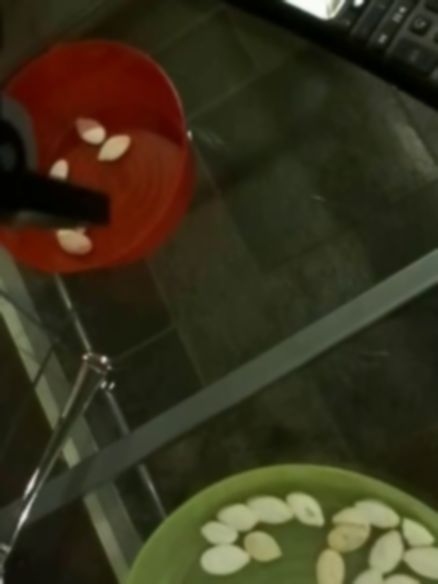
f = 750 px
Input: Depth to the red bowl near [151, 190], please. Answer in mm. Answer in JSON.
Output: {"value_mm": 397}
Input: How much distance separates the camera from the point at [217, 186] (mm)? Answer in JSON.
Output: {"value_mm": 414}
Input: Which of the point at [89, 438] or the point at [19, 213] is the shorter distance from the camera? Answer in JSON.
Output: {"value": "point at [19, 213]"}
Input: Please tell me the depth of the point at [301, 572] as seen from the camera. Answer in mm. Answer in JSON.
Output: {"value_mm": 341}
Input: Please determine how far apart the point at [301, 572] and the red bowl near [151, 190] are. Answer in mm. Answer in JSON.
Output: {"value_mm": 204}
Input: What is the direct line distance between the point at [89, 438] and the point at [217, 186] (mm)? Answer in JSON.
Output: {"value_mm": 157}
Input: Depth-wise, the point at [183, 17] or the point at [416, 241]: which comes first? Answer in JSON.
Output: {"value": "point at [416, 241]"}
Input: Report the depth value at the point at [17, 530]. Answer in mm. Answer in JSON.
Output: {"value_mm": 408}
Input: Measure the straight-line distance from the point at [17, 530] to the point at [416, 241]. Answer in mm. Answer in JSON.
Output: {"value_mm": 263}
